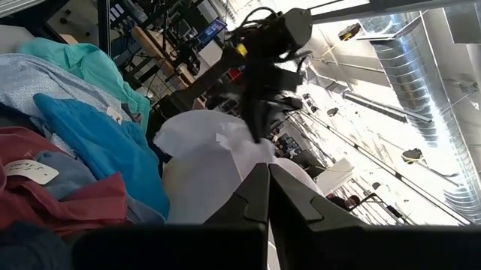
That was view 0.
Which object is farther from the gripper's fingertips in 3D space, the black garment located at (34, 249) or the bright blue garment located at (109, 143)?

bright blue garment

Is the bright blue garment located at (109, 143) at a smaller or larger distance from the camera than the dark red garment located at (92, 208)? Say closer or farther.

farther

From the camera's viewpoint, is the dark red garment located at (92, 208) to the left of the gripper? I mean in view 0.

Yep

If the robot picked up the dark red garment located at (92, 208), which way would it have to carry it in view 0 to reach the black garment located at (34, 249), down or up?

down

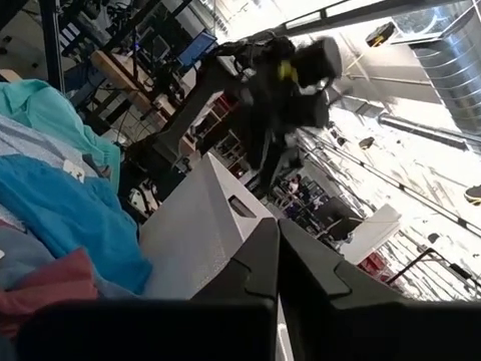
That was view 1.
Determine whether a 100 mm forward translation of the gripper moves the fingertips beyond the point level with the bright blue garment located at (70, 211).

Nope

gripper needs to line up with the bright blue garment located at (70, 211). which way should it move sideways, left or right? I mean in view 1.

left

